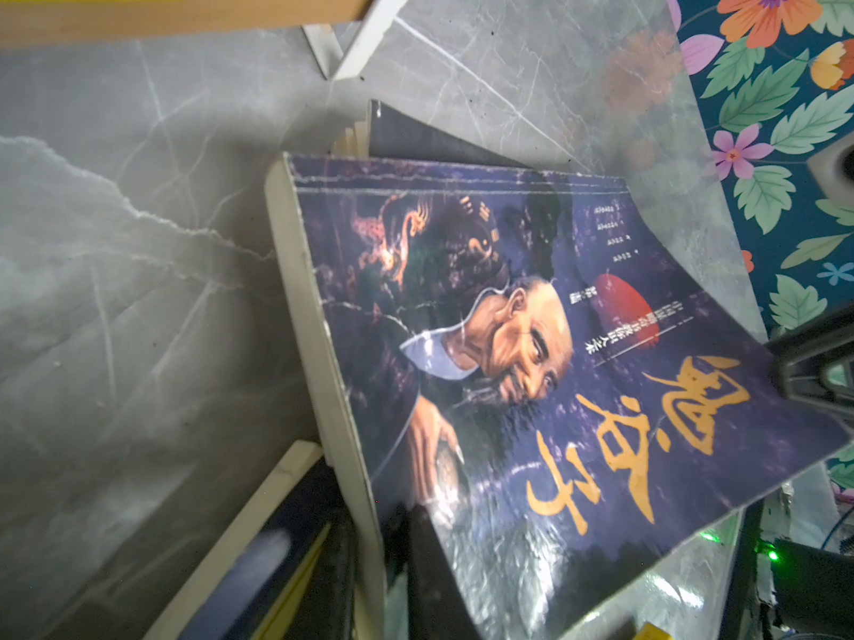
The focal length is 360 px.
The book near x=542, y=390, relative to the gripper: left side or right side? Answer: right
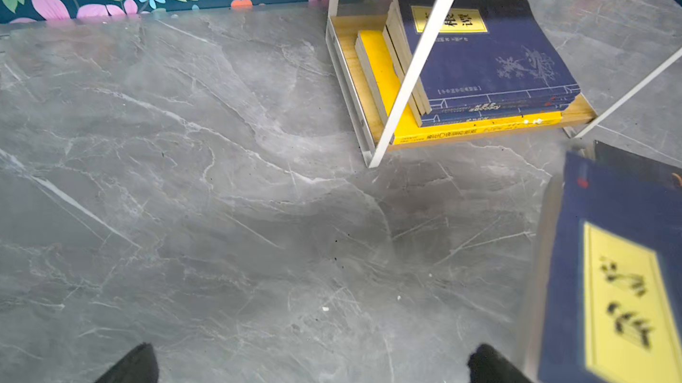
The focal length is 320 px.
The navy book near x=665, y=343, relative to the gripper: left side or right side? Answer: right
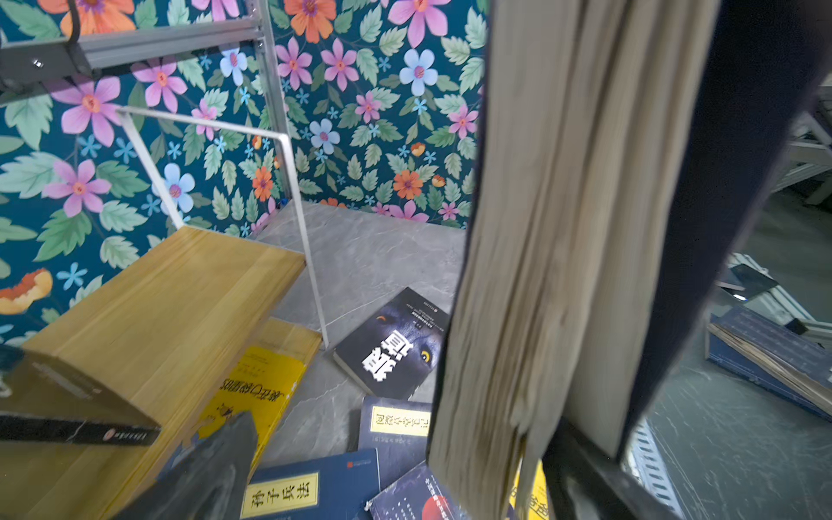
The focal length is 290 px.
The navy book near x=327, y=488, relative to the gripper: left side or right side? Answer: left
